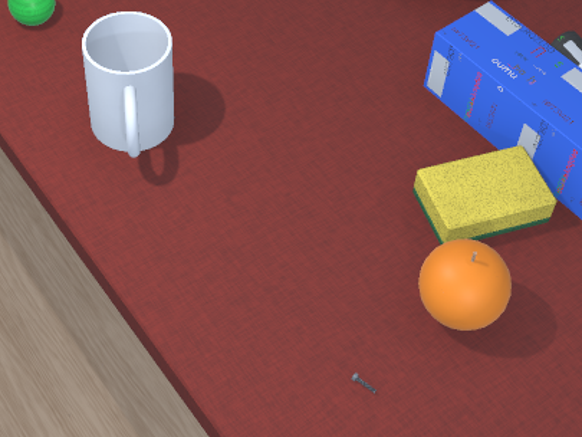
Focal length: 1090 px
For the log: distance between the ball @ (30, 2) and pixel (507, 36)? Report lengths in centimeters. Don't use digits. forty-two centimetres
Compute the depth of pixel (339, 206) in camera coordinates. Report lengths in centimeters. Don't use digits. ninety centimetres
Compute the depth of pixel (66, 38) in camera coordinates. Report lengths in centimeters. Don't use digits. ninety-nine centimetres
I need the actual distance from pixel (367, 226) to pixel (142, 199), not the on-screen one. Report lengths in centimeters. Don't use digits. eighteen centimetres
